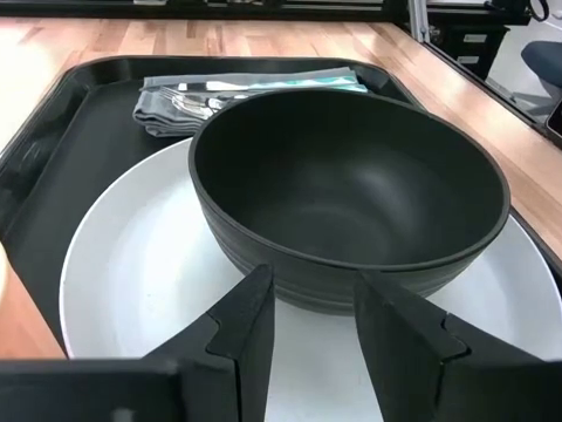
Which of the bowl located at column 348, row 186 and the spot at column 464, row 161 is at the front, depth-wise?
spot at column 464, row 161
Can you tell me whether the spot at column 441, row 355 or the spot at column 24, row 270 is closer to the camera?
spot at column 441, row 355
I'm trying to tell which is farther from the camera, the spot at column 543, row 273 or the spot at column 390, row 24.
spot at column 390, row 24
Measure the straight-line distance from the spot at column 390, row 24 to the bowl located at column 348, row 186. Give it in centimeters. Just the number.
55.9
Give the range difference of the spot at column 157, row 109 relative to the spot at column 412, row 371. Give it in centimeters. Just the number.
27.8
